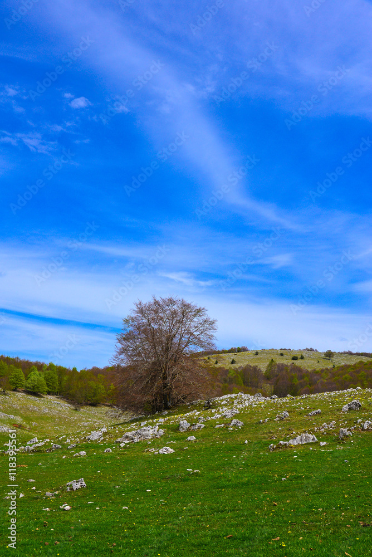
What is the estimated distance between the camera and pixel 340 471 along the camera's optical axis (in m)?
15.6

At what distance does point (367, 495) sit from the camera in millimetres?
12156

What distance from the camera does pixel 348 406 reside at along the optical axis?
88.6 ft

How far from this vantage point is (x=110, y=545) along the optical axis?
10.3m

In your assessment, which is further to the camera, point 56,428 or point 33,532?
point 56,428

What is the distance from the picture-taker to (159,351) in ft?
143

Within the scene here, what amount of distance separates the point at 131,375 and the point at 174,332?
802 cm

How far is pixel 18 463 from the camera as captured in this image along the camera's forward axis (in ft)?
79.2

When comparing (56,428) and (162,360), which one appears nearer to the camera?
(162,360)

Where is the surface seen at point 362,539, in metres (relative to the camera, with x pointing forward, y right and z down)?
(9.00, 4.97, 7.33)

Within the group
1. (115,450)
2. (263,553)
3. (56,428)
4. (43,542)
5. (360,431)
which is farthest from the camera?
(56,428)

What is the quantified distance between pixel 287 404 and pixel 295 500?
21.9 metres

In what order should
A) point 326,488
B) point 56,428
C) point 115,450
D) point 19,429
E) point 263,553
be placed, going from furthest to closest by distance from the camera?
point 56,428 → point 19,429 → point 115,450 → point 326,488 → point 263,553

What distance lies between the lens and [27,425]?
66.5 m

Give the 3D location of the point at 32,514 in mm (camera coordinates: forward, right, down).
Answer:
(13117, -6280, 9677)

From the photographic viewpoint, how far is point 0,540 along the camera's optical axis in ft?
35.5

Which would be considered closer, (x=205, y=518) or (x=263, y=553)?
(x=263, y=553)

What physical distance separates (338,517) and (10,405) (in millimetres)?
87367

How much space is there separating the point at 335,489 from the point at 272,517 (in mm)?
3832

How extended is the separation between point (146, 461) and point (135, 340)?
22774 mm

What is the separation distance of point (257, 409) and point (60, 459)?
18.6 meters

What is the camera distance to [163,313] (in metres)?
44.3

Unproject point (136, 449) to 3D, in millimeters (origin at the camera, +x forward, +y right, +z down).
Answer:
(26219, -4033, 14011)
